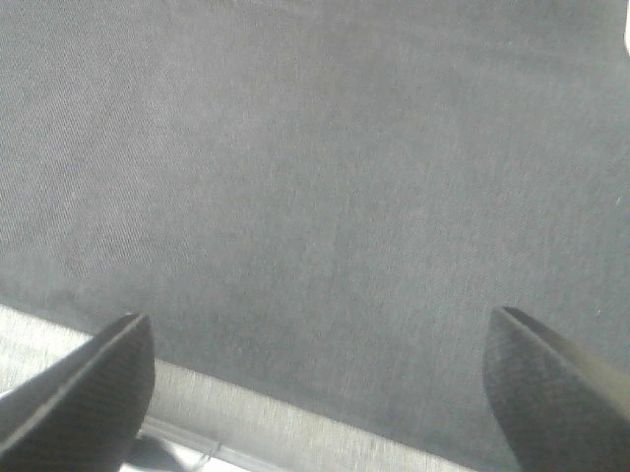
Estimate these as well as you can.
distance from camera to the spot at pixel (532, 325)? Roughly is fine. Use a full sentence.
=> The spot at pixel (532, 325) is at a depth of 10 centimetres.
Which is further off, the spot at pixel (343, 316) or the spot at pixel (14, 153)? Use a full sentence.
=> Of the spot at pixel (343, 316) and the spot at pixel (14, 153), the more distant from the viewpoint is the spot at pixel (14, 153).
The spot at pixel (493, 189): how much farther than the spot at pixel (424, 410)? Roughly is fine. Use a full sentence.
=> The camera's distance to the spot at pixel (493, 189) is greater than its distance to the spot at pixel (424, 410) by 5 centimetres.
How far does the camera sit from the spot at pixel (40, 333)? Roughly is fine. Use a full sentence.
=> The z-distance from the camera to the spot at pixel (40, 333) is 32 centimetres.
